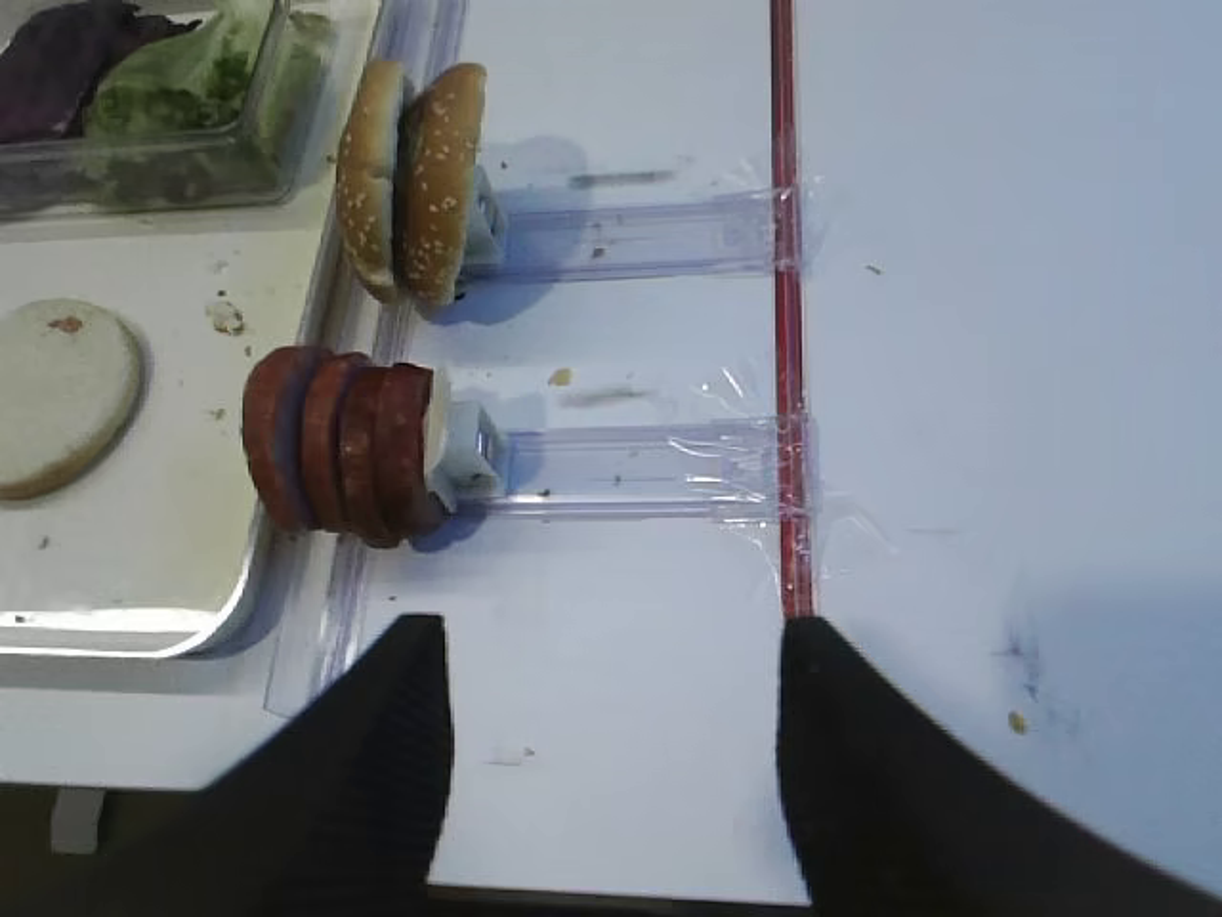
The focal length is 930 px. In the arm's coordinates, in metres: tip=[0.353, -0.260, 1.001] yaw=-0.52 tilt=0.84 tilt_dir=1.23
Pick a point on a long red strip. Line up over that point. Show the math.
Long red strip: pixel (791, 377)
Where the gripper would land: (735, 800)
Offset right in the picture ≈ 0.030 m
Offset up in the picture ≈ 0.152 m
Picture right, in the arm's axes = (cos(yaw), sin(yaw)) = (cos(-0.52), sin(-0.52)) = (0.868, -0.497)
Picture up, in the arm's axes = (-sin(yaw), cos(yaw)) = (0.497, 0.868)
Move = offset right * picture right + offset up * picture up = 0.030 * (0.868, -0.497) + 0.152 * (0.497, 0.868) = (0.102, 0.117) m
Target = tip + move = (0.353, -0.260) + (0.102, 0.117) = (0.455, -0.143) m
Length of the move = sqrt(0.102^2 + 0.117^2) = 0.155 m
Lined up before the move (within 0.02 m)? 0.155 >= 0.02, so no
